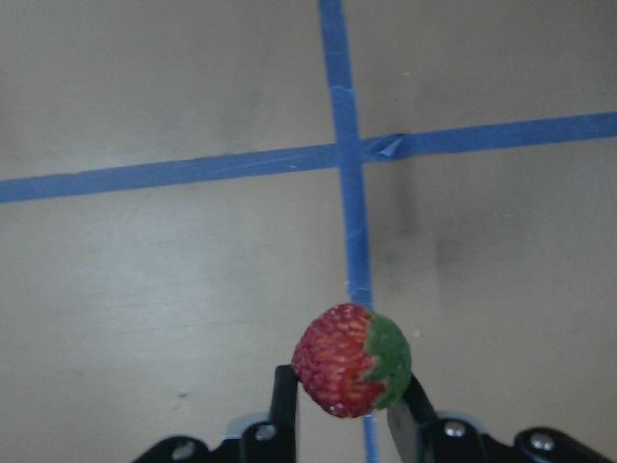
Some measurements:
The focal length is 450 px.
Prompt: For a 0.02 m opening, is the strawberry narrow enough?
Response: No

Prompt: Depth of the strawberry from the viewer?
Response: 0.122 m

